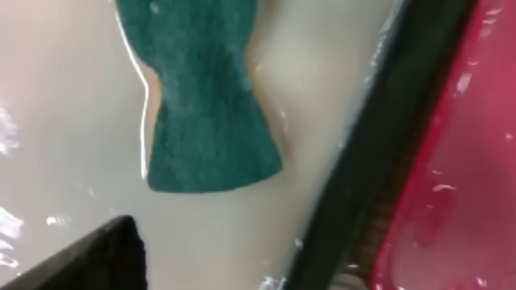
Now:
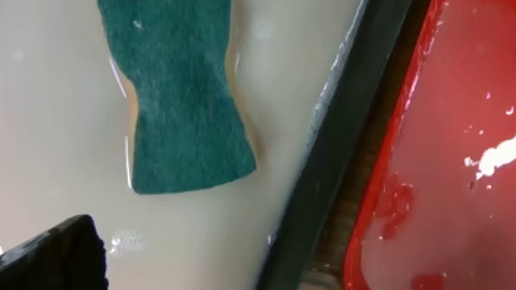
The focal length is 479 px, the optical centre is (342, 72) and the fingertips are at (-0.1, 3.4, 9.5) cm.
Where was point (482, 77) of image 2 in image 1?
out of view
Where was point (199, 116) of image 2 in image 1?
[219, 112]
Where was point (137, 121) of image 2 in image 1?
[158, 111]
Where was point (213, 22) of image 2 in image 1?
[238, 10]
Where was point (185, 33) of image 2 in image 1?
[206, 20]
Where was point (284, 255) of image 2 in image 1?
[313, 260]
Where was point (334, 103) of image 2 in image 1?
[371, 100]
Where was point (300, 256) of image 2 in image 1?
[330, 262]
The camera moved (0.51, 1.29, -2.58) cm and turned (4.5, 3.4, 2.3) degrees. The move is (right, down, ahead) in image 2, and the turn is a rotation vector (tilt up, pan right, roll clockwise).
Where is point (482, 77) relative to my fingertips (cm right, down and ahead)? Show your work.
Match in image 1: out of view, so can't triangulate
Depth by eye ≈ 27.3 cm
Right of the camera = (x − centre x) × depth / focal length = (482 − 342) × 27.3 / 479 = 8.0 cm
Down from the camera = (y − centre y) × depth / focal length = (77 − 72) × 27.3 / 479 = 0.3 cm
From the fingertips = (right, down, depth) − fingertips = (8.0, 0.3, 27.3) − (-0.1, 3.4, 9.5) = (8.1, -3.1, 17.8) cm
If I closed now, would that point be between the fingertips? no
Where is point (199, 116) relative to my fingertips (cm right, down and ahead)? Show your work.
Match in image 1: (219, 112)
Lens distortion: small
Without the rotation = (219, 112) rotated by (-4.5, -3.4, -2.3) degrees = (189, 157)
Parallax in y = 157 − 116 = 41 px
Pixels from centre = 157 − 72 = 85 px
Depth = (focal length × move down − pixels from centre × move ahead) / parallax = (479 × 1.29 − 85 × (-2.58)) / 41 = (617.91 − (-219.3)) / 41 = 837.21 / 41 = 20.4 cm
Right of the camera = (x − centre x) × depth / focal length = (199 − 342) × 20.4 / 479 = -6.1 cm
Down from the camera = (y − centre y) × depth / focal length = (116 − 72) × 20.4 / 479 = 1.9 cm
From the fingertips = (right, down, depth) − fingertips = (-6.1, 1.9, 20.4) − (-0.1, 3.4, 9.5) = (-6.0, -1.5, 10.9) cm
If I closed now, would that point be between the fingertips? no
